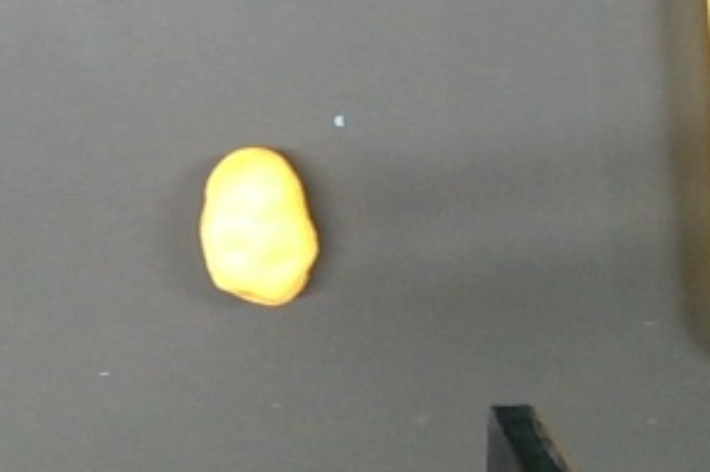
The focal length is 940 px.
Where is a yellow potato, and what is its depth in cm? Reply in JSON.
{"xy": [255, 228], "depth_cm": 53.7}
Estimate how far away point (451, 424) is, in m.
0.60
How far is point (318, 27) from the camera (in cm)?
56.9
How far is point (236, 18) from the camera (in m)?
0.57
